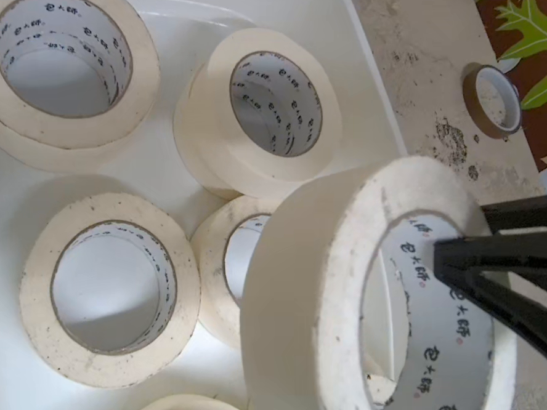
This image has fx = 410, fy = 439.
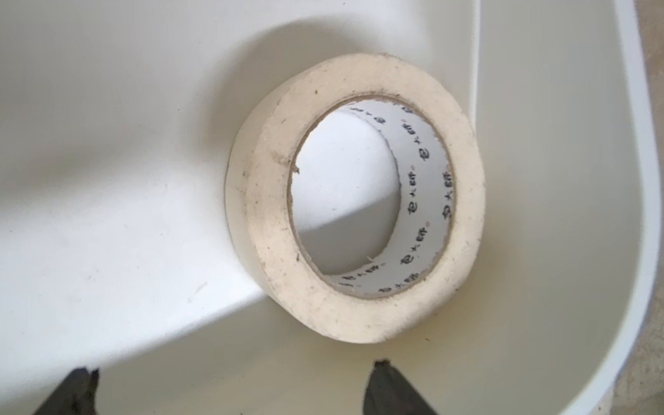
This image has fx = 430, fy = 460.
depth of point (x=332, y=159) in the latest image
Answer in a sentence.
By my estimate, point (x=332, y=159) in the latest image is 22.1 cm from the camera.
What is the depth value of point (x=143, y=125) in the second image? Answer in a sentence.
Relative to the camera, point (x=143, y=125) in the second image sits at a depth of 17.5 cm.
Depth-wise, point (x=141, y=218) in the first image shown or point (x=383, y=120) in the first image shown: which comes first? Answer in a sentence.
Between point (x=141, y=218) in the first image shown and point (x=383, y=120) in the first image shown, the one closer to the camera is point (x=141, y=218) in the first image shown.
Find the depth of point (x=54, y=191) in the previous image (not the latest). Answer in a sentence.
The distance from the camera to point (x=54, y=191) in the previous image (not the latest) comes out to 27.6 cm.
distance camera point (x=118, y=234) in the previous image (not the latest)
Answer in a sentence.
The z-distance from the camera to point (x=118, y=234) in the previous image (not the latest) is 28.4 cm.
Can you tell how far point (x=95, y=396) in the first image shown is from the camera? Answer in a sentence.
From where the picture was taken, point (x=95, y=396) in the first image shown is about 25.6 cm away.
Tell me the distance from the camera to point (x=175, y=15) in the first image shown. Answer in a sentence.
Seen from the camera, point (x=175, y=15) in the first image shown lies at a depth of 37.1 cm.
